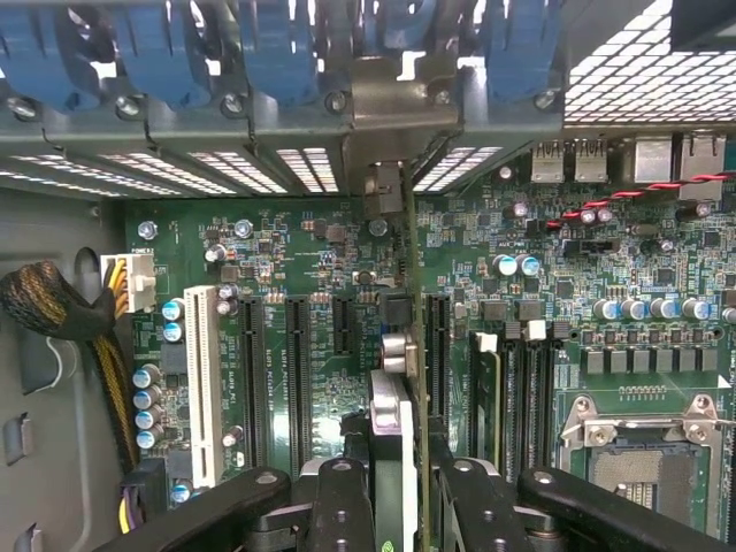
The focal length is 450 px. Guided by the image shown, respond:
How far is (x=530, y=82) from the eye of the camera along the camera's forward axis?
0.081m

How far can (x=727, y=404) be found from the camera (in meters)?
0.207

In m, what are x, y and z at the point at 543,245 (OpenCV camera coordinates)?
(0.078, -0.016, 0.200)

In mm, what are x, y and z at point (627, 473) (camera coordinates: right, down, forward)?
(121, 89, 207)

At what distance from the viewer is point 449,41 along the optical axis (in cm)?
8.3

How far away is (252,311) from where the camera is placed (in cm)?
19.8

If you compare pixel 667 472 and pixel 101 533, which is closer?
pixel 101 533

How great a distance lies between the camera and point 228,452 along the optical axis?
0.666 ft

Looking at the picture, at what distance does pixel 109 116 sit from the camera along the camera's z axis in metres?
0.087

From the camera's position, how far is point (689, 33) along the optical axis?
0.231 ft

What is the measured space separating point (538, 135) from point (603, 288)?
0.134 metres

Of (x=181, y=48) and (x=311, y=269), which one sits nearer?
(x=181, y=48)

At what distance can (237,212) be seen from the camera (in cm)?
19.7

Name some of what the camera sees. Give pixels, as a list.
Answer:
- gpu (400,390)

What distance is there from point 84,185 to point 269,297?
3.23 inches

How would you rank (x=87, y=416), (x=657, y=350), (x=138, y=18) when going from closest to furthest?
(x=138, y=18)
(x=87, y=416)
(x=657, y=350)

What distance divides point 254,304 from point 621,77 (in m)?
0.155

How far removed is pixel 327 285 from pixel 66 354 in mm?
101
